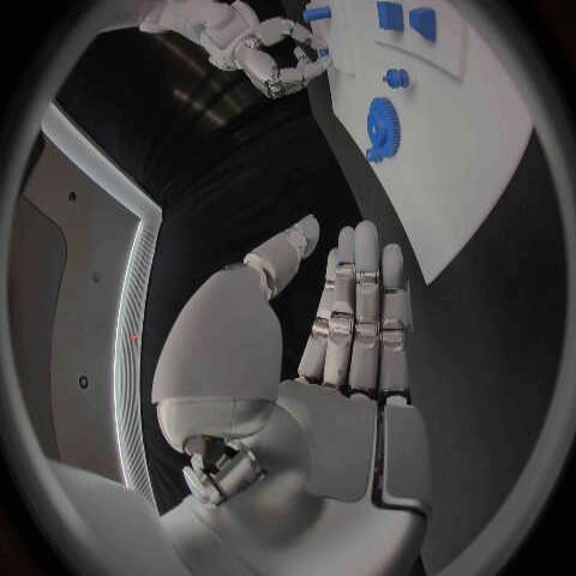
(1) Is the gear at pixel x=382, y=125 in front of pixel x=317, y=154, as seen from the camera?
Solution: Yes
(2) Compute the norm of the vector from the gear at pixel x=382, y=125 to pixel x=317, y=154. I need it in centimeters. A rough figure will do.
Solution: About 101 cm
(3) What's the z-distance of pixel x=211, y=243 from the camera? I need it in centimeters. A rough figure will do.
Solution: About 102 cm
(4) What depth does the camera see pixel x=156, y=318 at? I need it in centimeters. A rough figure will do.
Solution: About 103 cm
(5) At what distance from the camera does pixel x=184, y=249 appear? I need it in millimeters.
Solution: About 1102 mm
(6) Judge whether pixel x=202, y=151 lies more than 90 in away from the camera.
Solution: No
